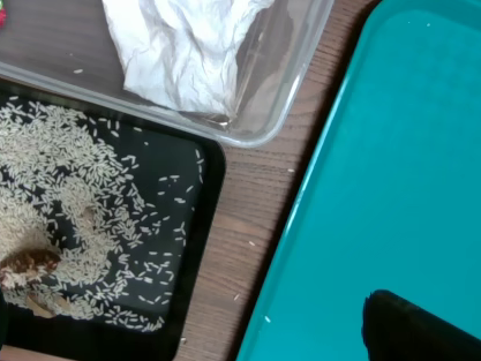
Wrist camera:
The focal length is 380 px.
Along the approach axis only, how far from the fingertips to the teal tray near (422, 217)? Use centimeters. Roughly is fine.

19 centimeters

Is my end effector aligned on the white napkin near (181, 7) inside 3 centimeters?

nope

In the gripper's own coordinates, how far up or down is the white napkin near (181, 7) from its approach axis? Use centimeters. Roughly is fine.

up: 6 centimeters

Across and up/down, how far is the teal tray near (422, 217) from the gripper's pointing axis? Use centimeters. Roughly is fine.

right: 20 centimeters / down: 10 centimeters

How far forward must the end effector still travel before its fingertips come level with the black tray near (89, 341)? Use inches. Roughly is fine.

6 inches

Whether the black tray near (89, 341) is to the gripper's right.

nope

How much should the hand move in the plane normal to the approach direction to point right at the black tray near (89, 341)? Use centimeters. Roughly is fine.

left: 8 centimeters / down: 20 centimeters

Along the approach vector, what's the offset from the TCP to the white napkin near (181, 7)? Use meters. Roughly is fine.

0.21 meters

